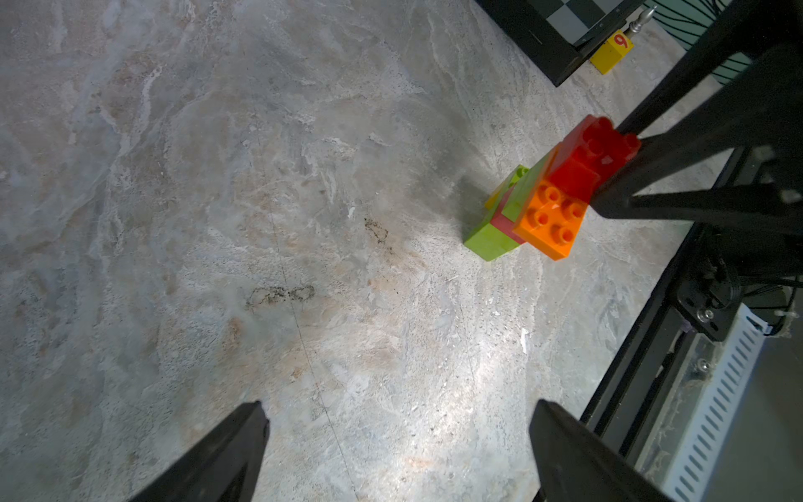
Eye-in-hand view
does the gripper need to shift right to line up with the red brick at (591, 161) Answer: yes
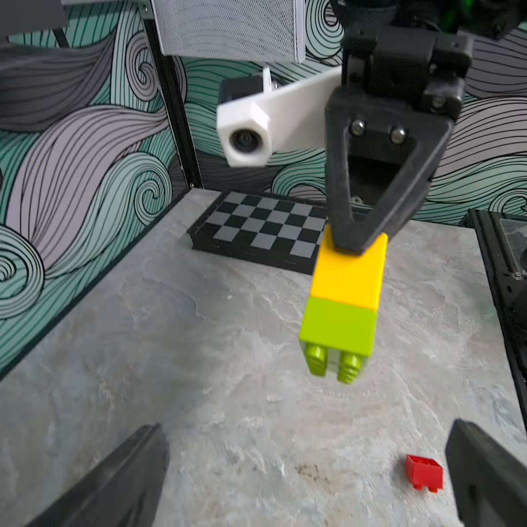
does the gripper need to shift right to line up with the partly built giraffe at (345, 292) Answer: yes
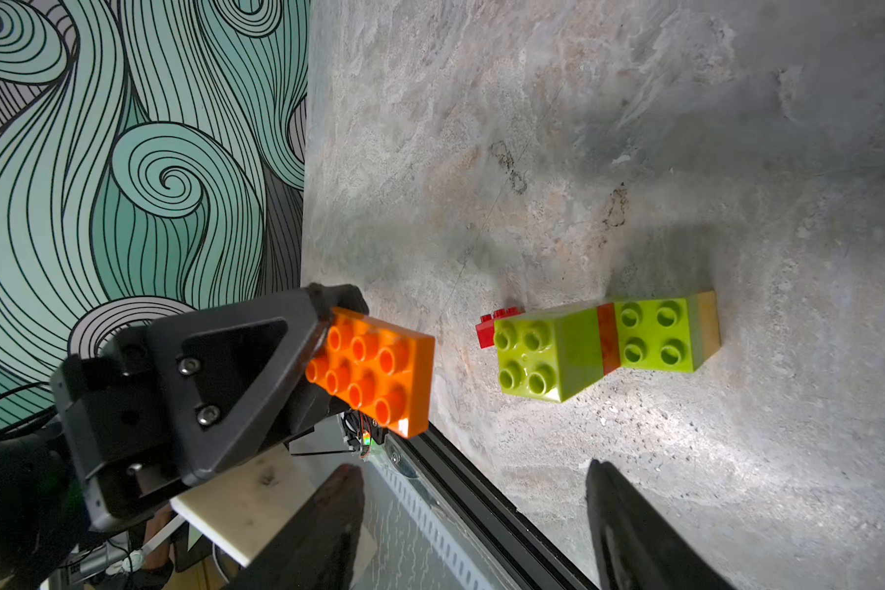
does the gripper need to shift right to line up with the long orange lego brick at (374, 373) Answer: no
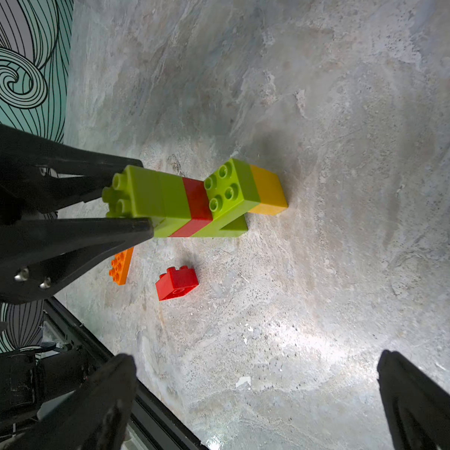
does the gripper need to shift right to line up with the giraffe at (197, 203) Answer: no
